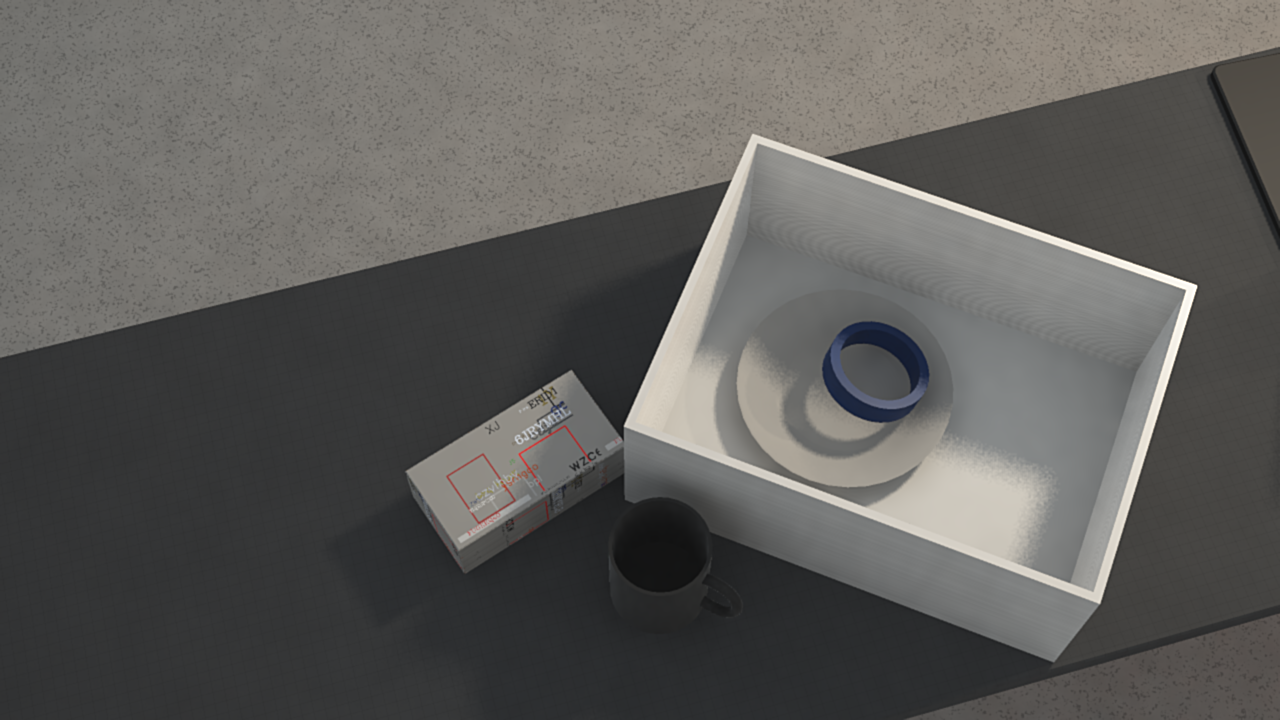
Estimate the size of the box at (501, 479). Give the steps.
Physical size ≈ 17.8 cm
Opposite edges: (432, 524), (604, 415)
Apparent size = √((604 - 432)² + (524 - 415)²) = 204 px
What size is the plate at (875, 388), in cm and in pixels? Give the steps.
Physical size ≈ 19.6 cm
Opposite edges: (737, 388), (952, 388)
Apparent size = 952 - 737 = 215 px
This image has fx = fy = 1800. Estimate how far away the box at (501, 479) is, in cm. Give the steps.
Depth = focal length · physical size / apparent size = 1800 · 17.8 / 204 = 157.1 cm
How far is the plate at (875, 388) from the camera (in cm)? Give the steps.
Depth = focal length · physical size / apparent size = 1800 · 19.6 / 215 = 164.1 cm
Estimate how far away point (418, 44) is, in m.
2.631
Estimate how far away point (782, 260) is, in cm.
171.6
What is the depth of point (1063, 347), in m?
1.679
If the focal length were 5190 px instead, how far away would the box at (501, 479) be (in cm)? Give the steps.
Depth = focal length · physical size / apparent size = 5190 · 17.8 / 204 = 452.9 cm
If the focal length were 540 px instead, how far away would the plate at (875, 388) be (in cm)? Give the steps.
Depth = focal length · physical size / apparent size = 540 · 19.6 / 215 = 49.2 cm
